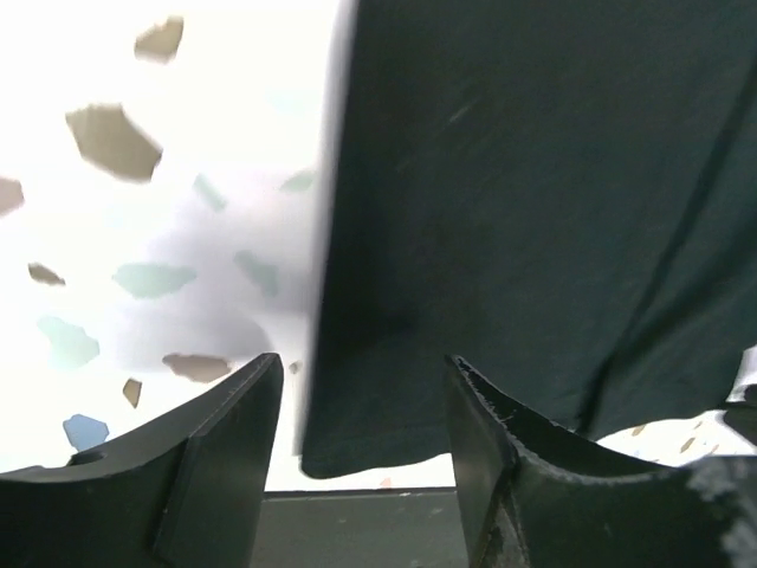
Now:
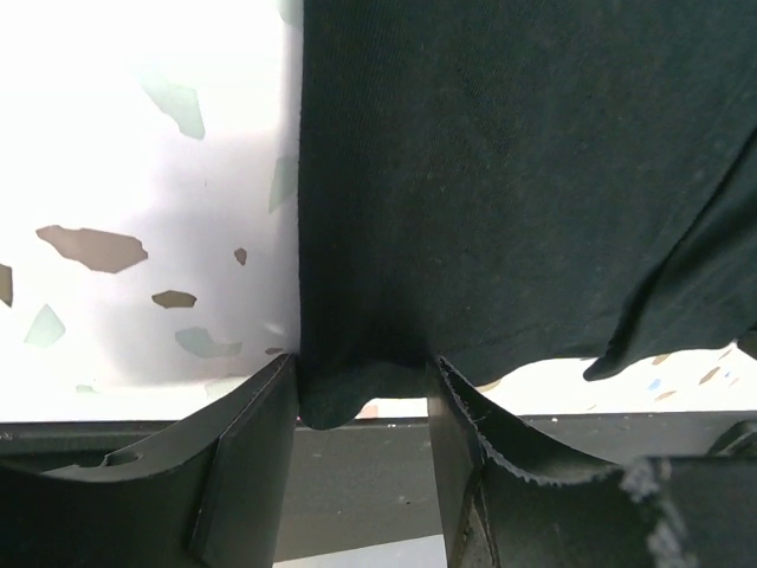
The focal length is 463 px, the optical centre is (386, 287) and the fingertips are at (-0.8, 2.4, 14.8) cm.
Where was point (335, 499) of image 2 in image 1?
[354, 562]
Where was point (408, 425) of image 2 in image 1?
[420, 493]
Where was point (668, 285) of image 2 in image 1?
[620, 369]
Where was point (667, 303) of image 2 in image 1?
[622, 384]
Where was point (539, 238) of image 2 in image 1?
[504, 335]
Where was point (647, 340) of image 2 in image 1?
[610, 415]
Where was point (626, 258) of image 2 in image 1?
[579, 349]
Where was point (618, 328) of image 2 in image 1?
[581, 405]
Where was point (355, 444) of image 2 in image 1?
[371, 511]
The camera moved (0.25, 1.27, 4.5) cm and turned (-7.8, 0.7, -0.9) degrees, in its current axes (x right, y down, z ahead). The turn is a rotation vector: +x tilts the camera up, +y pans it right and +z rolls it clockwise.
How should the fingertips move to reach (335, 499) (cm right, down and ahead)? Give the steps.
In image 1: (354, 562)
Lens distortion: small, but there's too little parallax to triangulate reliably
Estimated depth ≈ 20.7 cm
Right of the camera = (x - centre x) * depth / focal length = (335 - 386) * 20.7 / 463 = -2.3 cm
Down from the camera = (y - centre y) * depth / focal length = (499 - 287) * 20.7 / 463 = 9.5 cm
Offset = (right, down, depth) - fingertips = (-2.3, 9.5, 20.7) - (-0.8, 2.4, 14.8) = (-1.5, 7.1, 5.9) cm
If I closed now, would that point be between the fingertips? no
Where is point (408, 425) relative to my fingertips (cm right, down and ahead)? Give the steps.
In image 1: (420, 493)
Lens distortion: small
With the camera's turn undone = (420, 493) rotated by (7.8, -0.7, 0.9) degrees = (410, 422)
Shift in y = 422 - 425 = -3 px, too small to triangulate
Estimated depth ≈ 19.4 cm
Right of the camera = (x - centre x) * depth / focal length = (408 - 386) * 19.4 / 463 = 0.9 cm
Down from the camera = (y - centre y) * depth / focal length = (425 - 287) * 19.4 / 463 = 5.8 cm
Offset = (right, down, depth) - fingertips = (0.9, 5.8, 19.4) - (-0.8, 2.4, 14.8) = (1.7, 3.4, 4.6) cm
If I closed now, would that point be between the fingertips? no
